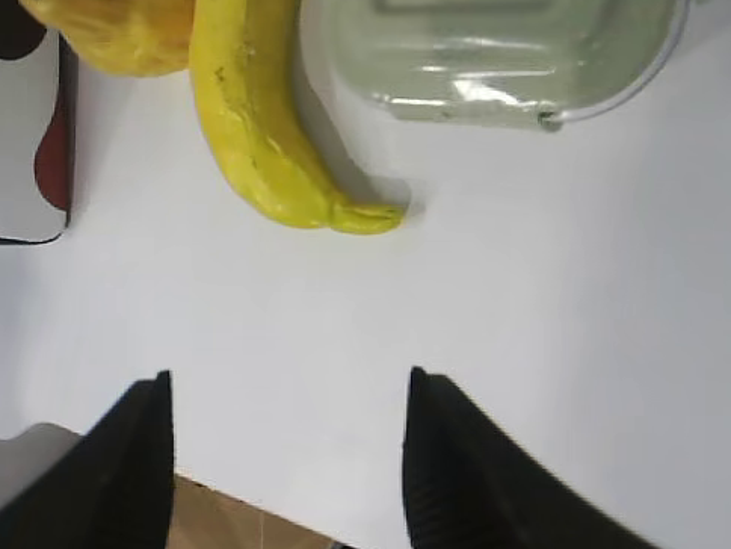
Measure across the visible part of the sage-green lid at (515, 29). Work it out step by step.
True size ≈ 9.6 cm
Edge pixels: (328, 29), (680, 29)
Size in pixels = 680 - 328 = 352 px
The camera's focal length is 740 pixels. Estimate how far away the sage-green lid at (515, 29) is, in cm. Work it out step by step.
Depth = focal length × true size / size in pixels = 740 × 9.6 / 352 = 20.2 cm
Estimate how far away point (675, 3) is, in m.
0.17
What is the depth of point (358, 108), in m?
0.29
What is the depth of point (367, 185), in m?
0.29
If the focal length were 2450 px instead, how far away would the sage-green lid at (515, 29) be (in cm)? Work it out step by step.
Depth = focal length × true size / size in pixels = 2450 × 9.6 / 352 = 66.8 cm
